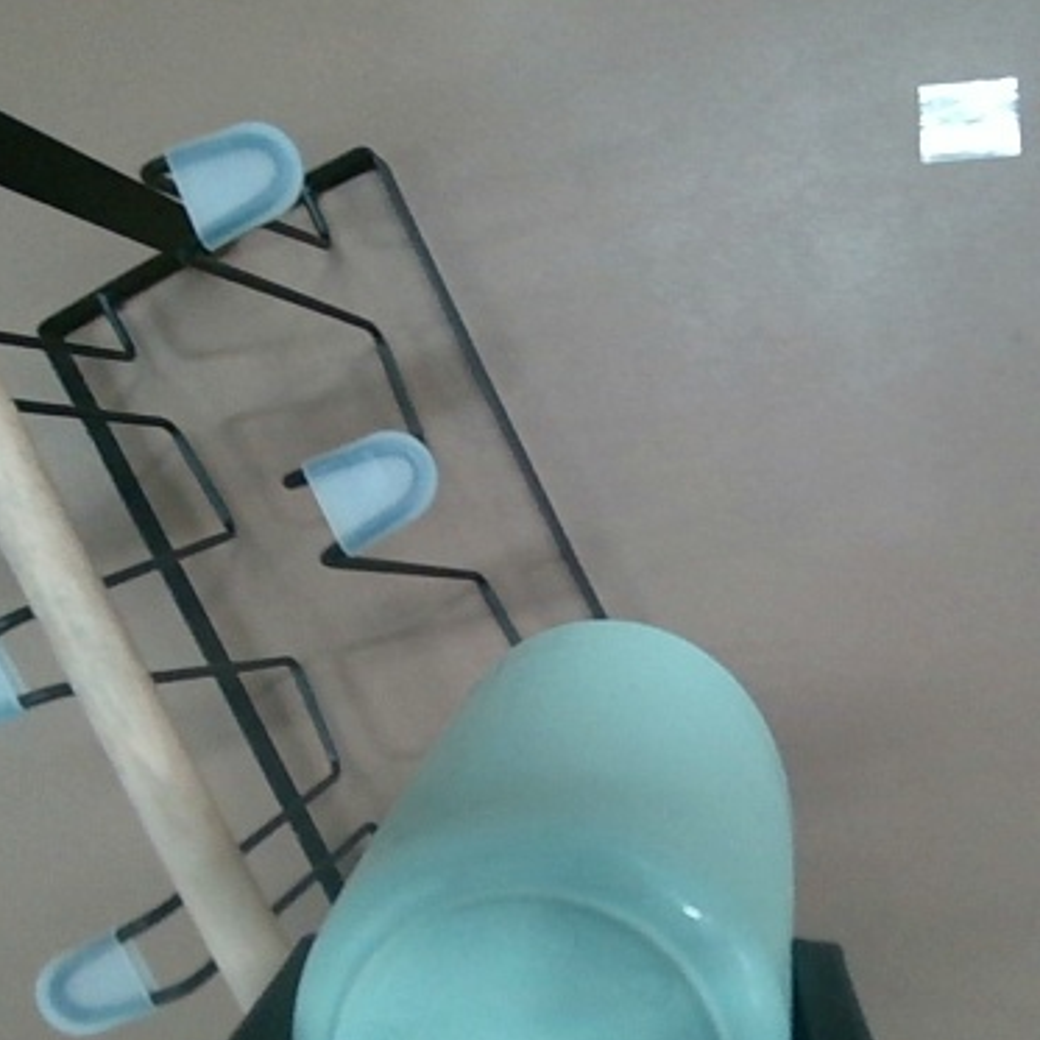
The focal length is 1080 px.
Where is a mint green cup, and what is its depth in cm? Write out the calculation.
Pixel: (545, 1005)
Edge pixels: (316, 942), (787, 942)
Apparent size = 787 - 316 = 471 px
Physical size ≈ 5.4 cm
Depth = focal length * physical size / apparent size = 1080 * 5.4 / 471 = 12.4 cm
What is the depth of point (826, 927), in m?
0.379
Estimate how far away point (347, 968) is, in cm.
11.8
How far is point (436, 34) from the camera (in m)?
0.351
